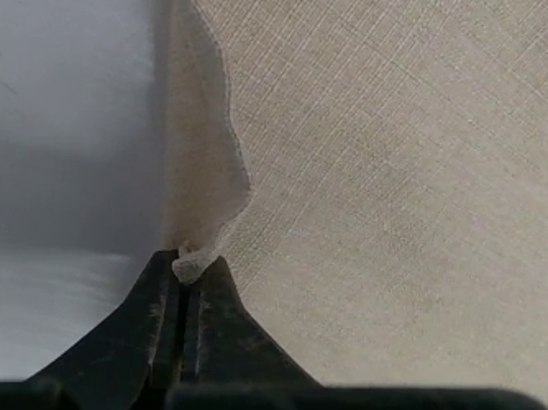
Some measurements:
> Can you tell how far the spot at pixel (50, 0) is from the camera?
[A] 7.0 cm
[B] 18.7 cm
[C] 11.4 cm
C
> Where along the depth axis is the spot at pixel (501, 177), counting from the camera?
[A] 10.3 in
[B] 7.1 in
B
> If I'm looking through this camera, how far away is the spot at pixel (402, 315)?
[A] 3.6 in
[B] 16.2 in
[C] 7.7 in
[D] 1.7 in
C
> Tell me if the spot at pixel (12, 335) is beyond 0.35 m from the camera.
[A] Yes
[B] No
B
